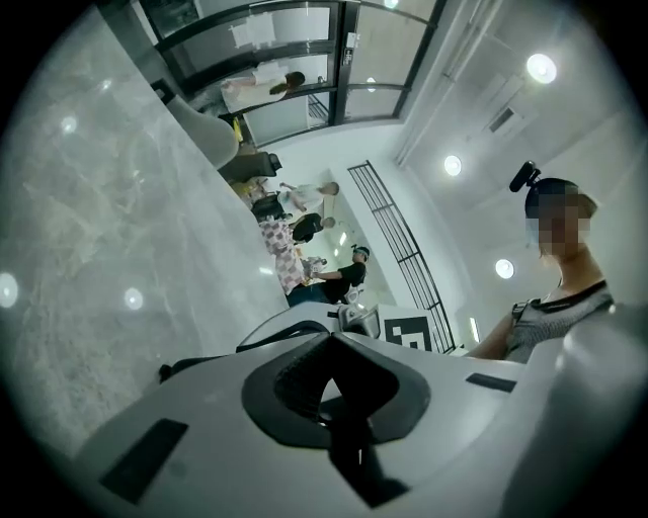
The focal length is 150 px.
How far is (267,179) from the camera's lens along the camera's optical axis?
2.949 metres

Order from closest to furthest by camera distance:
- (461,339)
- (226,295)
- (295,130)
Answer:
(226,295)
(295,130)
(461,339)

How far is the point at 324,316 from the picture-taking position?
0.157 m

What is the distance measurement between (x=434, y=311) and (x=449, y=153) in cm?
397.2

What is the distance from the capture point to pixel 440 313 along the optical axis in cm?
327.7

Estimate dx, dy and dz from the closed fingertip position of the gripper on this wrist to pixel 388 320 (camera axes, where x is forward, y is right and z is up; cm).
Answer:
(3.1, 5.3, -0.9)

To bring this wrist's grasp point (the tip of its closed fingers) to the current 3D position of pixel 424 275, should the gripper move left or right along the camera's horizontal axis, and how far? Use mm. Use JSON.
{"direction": "right", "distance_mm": 2436}

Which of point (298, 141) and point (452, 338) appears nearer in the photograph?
point (298, 141)

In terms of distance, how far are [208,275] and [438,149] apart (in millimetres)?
4924

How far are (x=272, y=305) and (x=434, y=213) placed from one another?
15.959 ft

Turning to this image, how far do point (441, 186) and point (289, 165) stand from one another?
3.978 metres

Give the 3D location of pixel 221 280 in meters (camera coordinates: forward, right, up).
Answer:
(0.261, -0.205, -0.044)

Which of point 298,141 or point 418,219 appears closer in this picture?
point 298,141

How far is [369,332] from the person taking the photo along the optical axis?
13.4 cm

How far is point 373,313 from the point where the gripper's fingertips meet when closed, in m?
0.054

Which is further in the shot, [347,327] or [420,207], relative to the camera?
[420,207]

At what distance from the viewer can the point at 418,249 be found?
3.546 meters

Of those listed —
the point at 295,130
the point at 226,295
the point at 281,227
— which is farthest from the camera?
the point at 295,130

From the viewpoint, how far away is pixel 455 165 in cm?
261.4

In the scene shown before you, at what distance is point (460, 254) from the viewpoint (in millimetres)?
3489

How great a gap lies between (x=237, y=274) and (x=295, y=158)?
11.516 feet

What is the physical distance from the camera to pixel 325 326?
15.1 centimetres

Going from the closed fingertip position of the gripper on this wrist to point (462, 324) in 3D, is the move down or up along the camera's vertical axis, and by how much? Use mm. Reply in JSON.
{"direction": "down", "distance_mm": 1766}

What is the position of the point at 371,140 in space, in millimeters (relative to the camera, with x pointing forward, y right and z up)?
(3202, 1101, 2965)

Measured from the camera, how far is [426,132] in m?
2.876

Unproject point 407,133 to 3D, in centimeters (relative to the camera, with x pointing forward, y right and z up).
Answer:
(318.9, 218.7, 341.4)

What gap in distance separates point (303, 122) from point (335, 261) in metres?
4.376
